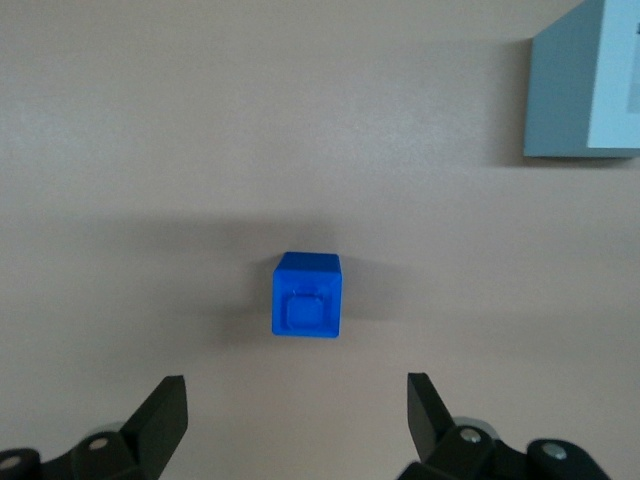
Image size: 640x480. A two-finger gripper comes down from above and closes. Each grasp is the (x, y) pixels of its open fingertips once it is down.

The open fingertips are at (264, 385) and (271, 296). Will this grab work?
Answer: No

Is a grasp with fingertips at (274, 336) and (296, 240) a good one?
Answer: Yes

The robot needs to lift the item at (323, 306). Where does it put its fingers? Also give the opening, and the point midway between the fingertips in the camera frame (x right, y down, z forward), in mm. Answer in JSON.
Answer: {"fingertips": [[262, 288], [356, 295]], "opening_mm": 67, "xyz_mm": [-11, 37, 276]}

